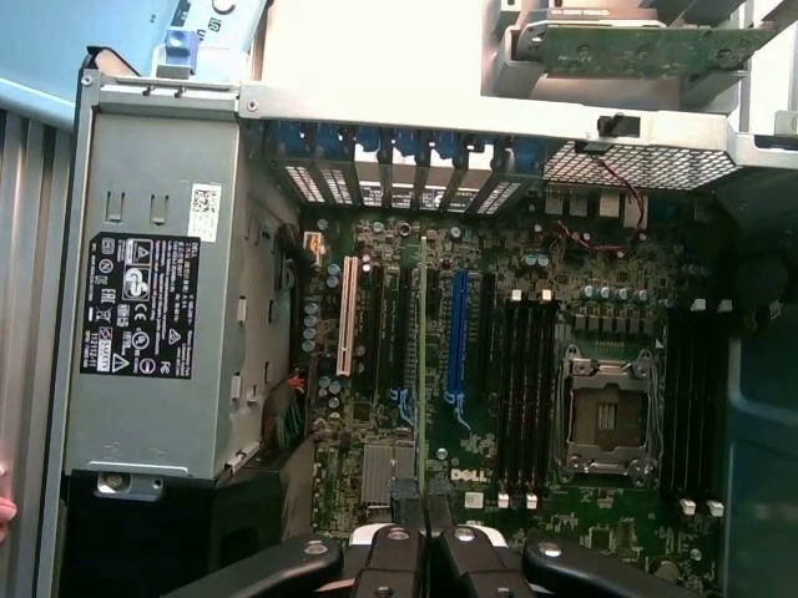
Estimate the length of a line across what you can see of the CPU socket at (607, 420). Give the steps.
Real span ~ 8.4 cm
Endpoints: (605, 473), (610, 360)
Span in the image = sqrt((610 - 605)**2 + (473 - 360)**2) = 113 px
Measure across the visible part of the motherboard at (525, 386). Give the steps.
Real span ~ 30.8 cm
Endpoints: (307, 380), (719, 393)
Span in the image = sqrt((719 - 307)**2 + (393 - 380)**2) = 412 px
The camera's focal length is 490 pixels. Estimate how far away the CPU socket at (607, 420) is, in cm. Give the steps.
Distance = focal length * real span / span in the image = 490 * 8.4 / 113 = 36.4 cm
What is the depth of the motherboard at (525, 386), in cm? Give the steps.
Distance = focal length * real span / span in the image = 490 * 30.8 / 412 = 36.6 cm
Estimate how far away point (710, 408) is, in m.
0.366
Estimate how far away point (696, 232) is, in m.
0.373
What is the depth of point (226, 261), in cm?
22.2
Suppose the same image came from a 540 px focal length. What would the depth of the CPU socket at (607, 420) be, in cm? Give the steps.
Distance = focal length * real span / span in the image = 540 * 8.4 / 113 = 40.1 cm
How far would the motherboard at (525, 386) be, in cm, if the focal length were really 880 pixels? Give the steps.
Distance = focal length * real span / span in the image = 880 * 30.8 / 412 = 65.8 cm
